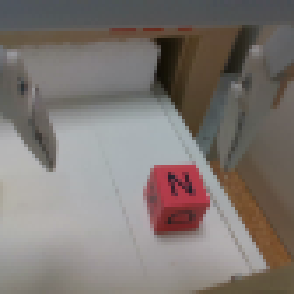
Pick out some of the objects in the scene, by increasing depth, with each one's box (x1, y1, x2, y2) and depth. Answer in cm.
- red letter cube: [144, 164, 210, 231], 24.8 cm
- white foam block: [21, 38, 161, 98], 33.1 cm

